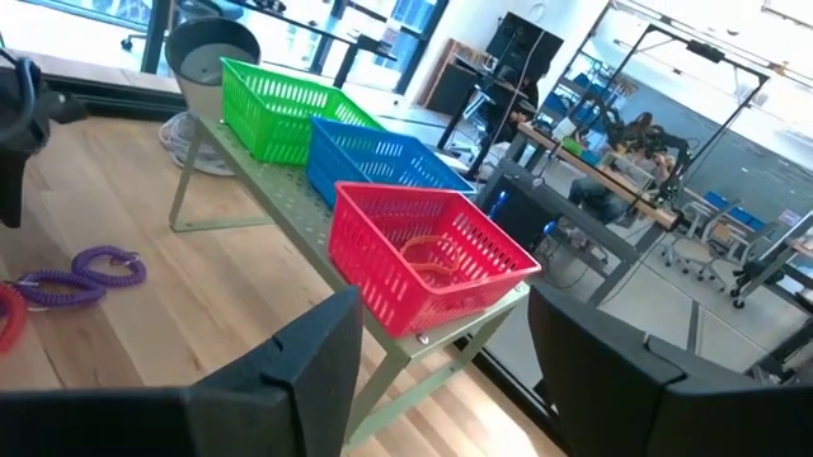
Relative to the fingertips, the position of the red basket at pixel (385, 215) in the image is higher.
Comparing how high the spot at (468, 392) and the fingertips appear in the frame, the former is lower.
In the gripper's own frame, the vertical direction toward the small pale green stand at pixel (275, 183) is down.
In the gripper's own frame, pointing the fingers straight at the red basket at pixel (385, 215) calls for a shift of 1.4 inches to the left and 2.1 inches down.
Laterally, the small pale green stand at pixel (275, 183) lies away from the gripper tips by 5.5 inches to the left.
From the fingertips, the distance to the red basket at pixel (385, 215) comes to 9.2 inches.
